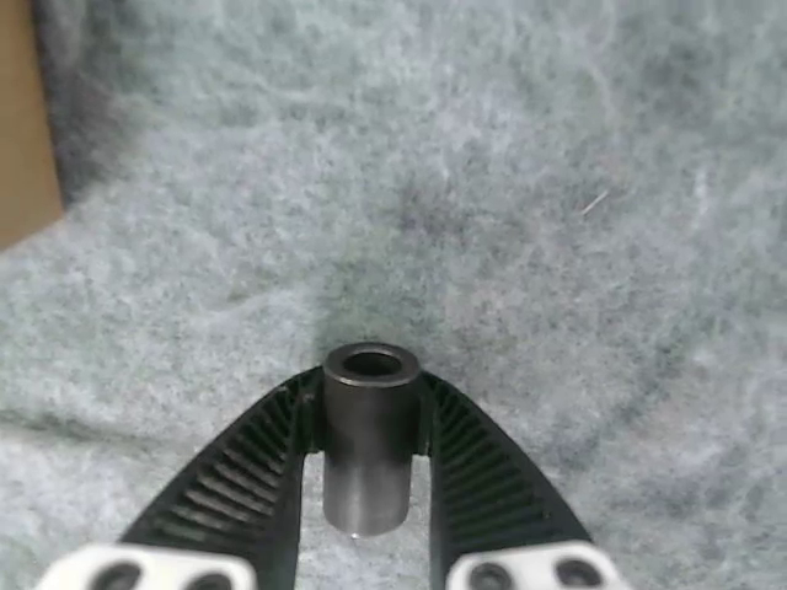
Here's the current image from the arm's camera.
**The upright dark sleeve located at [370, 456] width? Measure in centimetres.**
2 centimetres, roughly.

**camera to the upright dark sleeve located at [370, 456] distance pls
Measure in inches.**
The depth is 4 inches.

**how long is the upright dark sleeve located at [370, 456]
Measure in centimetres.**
Estimated 4 centimetres.

